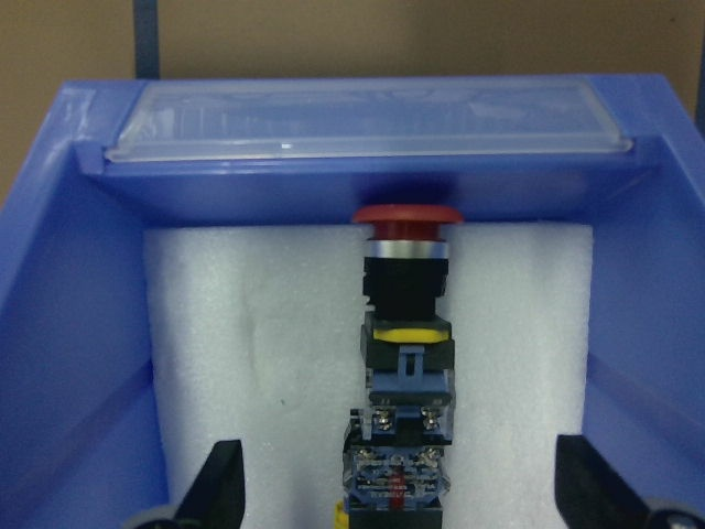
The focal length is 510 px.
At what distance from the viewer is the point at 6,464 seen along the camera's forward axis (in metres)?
0.121

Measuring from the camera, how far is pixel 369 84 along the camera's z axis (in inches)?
6.64

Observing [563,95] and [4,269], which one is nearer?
[4,269]

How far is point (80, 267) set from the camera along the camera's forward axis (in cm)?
15.3

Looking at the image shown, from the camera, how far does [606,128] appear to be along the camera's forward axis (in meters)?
0.157

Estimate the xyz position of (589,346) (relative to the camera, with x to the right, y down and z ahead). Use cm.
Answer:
(9.2, 3.3, 20.2)

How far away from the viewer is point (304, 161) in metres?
0.154

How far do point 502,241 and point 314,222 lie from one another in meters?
0.073

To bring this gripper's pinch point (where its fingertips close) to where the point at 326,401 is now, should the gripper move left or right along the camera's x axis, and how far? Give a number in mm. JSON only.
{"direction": "left", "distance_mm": 24}

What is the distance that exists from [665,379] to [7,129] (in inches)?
10.34

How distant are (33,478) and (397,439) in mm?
104

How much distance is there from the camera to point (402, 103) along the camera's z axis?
16.4cm

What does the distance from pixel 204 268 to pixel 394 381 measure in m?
0.085

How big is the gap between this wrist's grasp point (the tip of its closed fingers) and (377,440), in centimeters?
1.2

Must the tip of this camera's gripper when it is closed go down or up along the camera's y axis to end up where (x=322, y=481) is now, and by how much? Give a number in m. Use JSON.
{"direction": "down", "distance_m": 0.030}

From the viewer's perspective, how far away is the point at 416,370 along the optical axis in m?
0.165

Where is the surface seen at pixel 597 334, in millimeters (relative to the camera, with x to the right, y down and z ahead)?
(93, 27, 196)

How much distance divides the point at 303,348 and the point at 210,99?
0.318 ft

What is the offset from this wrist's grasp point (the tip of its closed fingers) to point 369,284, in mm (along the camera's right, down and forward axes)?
(-8, -51, 13)

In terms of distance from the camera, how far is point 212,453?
0.443 feet

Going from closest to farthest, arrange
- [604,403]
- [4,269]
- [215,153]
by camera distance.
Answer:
[4,269] → [215,153] → [604,403]

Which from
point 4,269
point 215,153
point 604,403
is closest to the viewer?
point 4,269

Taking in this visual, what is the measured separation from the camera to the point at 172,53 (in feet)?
0.680

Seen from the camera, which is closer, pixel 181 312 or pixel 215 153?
pixel 215 153

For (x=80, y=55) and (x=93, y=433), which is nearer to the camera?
(x=93, y=433)

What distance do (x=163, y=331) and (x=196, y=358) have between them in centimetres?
1.7

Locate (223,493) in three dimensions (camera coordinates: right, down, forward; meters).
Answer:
(-0.032, 0.055, 0.123)
